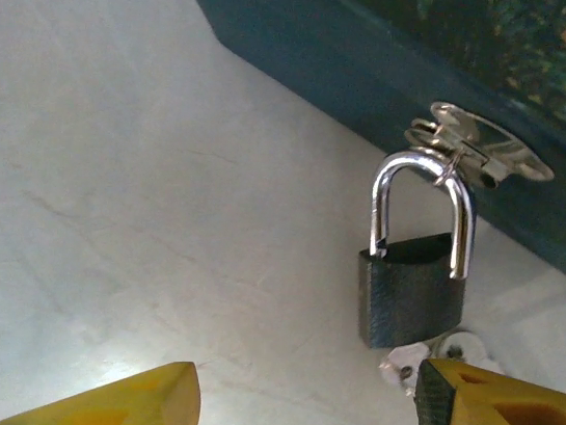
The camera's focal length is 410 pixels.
### The padlock — how wide is it in reality, in inches? A rough figure will do. Don't use digits.
One inch.

### please estimate depth for the padlock
In inches, please. A rough figure will do. Don't use digits.
Four inches.

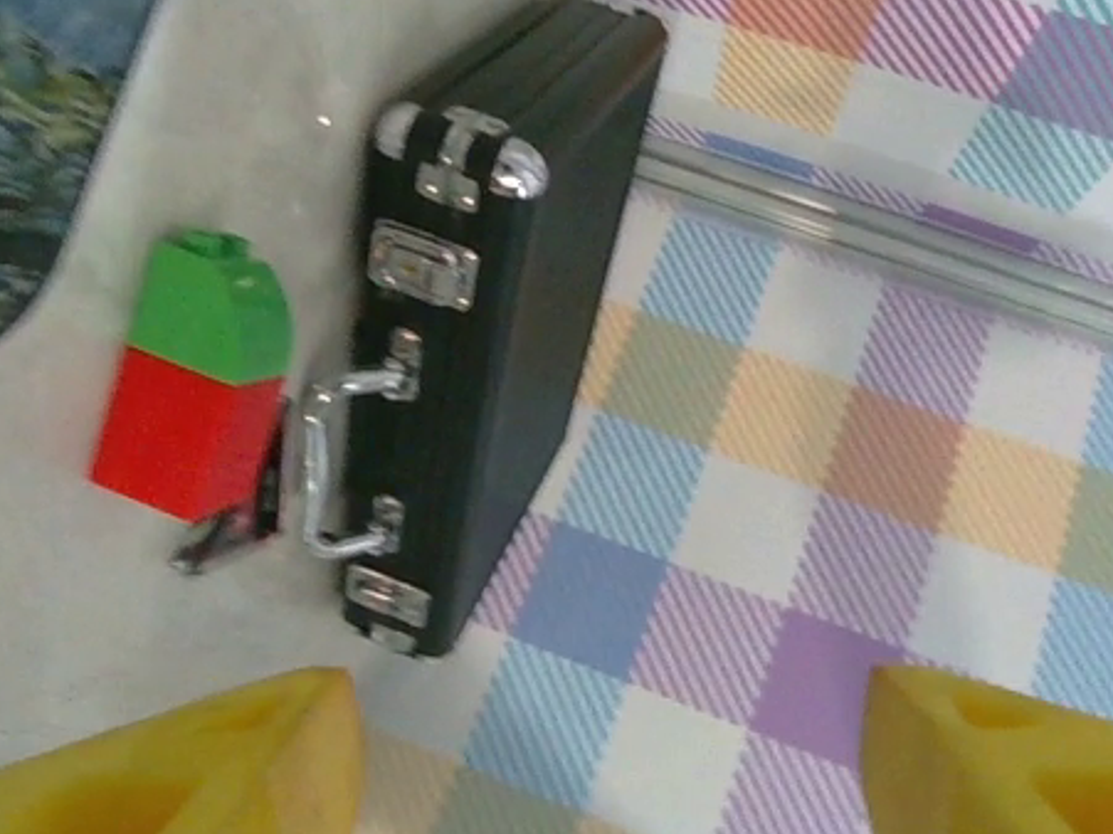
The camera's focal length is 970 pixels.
### please estimate depth for the black case
In inches, please. A rough figure will do. Don't use digits.
Thirteen inches.

